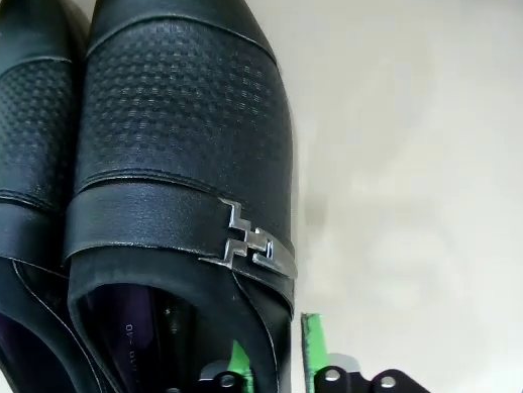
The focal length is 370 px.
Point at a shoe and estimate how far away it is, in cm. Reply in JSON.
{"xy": [179, 255], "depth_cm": 10.9}
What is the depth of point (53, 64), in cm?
14.2
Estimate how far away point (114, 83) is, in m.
0.127
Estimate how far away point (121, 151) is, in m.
0.117
